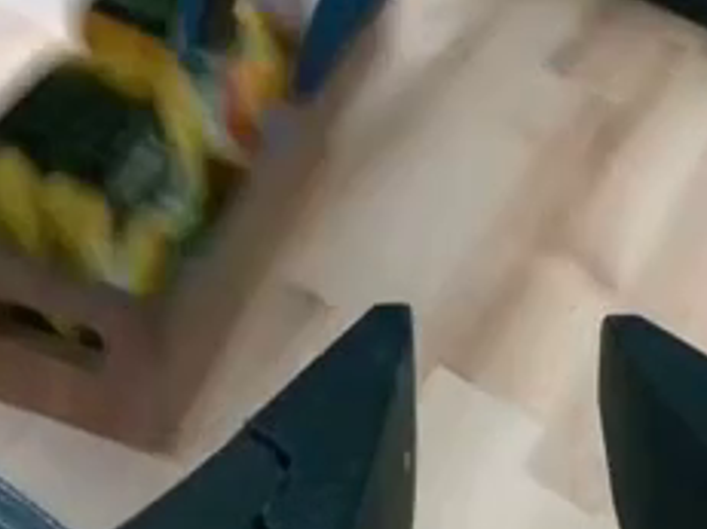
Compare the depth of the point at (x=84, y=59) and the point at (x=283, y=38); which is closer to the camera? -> The point at (x=84, y=59).
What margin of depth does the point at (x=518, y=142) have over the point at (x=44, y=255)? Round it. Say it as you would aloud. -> Fifteen centimetres.
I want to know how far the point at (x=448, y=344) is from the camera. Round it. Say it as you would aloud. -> Thirty-five centimetres.
